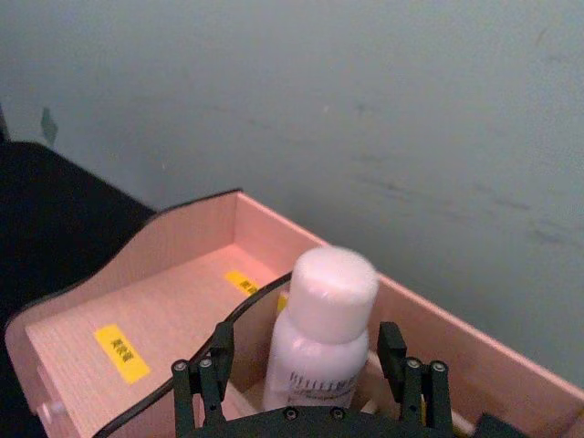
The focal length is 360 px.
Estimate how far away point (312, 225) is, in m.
0.377
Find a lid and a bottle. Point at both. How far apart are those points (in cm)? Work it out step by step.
Lid: pixel (333, 285), depth ≈ 13.5 cm
Bottle: pixel (319, 349), depth ≈ 14.4 cm
Gap in the image plane ≈ 2.8 cm
Depth gap = 14.4 - 13.5 = 0.9 cm
Total distance = sqrt(gap in the image plane^2 + depth gap^2) = sqrt(2.8^2 + 0.9^2) = 2.9 cm
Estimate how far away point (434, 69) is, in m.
0.258
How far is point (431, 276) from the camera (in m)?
0.317
